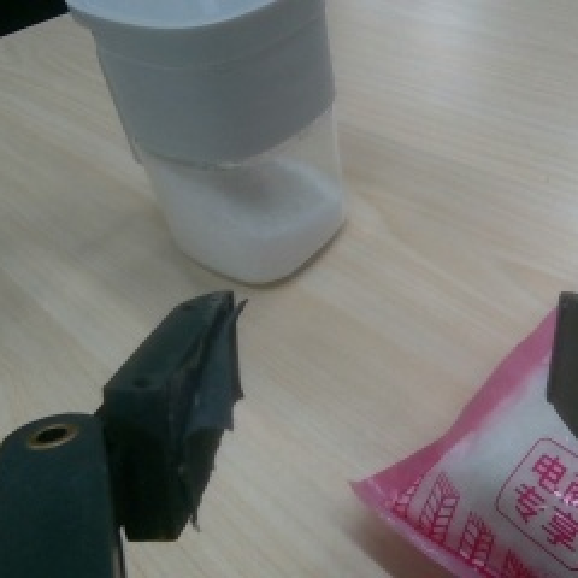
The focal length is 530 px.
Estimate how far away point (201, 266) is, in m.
0.250
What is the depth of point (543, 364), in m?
0.162
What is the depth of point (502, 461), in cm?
13.8
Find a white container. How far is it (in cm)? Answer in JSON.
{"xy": [217, 68], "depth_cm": 16.4}
